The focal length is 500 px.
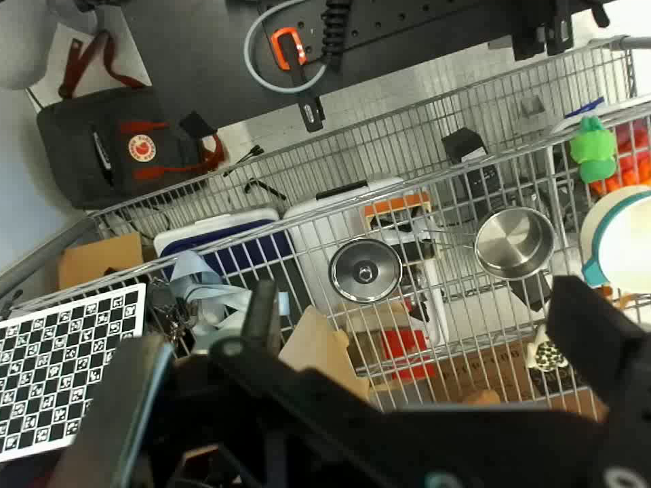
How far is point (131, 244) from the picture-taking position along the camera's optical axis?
112.6cm

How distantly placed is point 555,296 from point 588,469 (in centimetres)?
9.5

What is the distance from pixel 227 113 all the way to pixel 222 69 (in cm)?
4.8

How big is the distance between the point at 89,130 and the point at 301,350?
90.7 centimetres

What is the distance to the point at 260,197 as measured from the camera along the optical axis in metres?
1.420

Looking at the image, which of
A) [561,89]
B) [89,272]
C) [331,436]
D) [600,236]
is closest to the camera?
[331,436]

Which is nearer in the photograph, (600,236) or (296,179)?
(600,236)

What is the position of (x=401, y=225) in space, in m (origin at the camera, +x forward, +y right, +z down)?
(1.036, 0.158, -0.039)

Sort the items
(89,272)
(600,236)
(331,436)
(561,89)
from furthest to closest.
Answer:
(561,89), (89,272), (600,236), (331,436)

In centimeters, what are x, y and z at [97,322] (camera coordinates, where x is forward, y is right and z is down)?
(67.5, -30.9, 10.7)

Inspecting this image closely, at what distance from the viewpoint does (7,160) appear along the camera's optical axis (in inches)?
45.61

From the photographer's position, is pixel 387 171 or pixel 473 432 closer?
pixel 473 432

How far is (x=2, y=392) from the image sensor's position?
0.648 meters

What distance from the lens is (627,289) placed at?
2.044 feet

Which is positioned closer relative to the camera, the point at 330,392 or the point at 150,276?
the point at 330,392

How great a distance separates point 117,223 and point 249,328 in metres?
1.464

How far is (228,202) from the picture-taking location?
1.428 metres

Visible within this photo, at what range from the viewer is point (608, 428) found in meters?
0.079

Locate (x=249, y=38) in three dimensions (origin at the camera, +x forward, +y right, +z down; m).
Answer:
(0.532, -0.081, -0.219)

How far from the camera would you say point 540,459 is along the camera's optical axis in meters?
0.083

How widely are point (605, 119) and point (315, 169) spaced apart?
831 millimetres

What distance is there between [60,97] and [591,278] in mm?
1310

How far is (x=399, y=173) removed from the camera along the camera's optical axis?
1.377 meters
